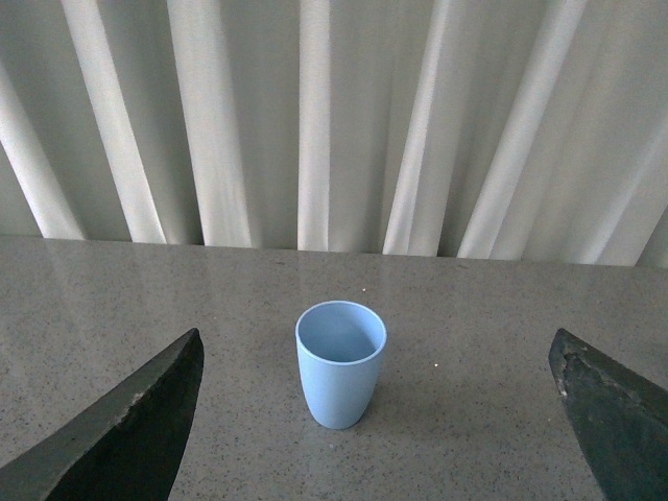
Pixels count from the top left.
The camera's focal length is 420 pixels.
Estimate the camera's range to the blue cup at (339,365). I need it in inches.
about 12.9 in
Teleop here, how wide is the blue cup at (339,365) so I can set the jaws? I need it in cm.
about 6.9 cm
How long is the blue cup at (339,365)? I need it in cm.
about 12.0 cm
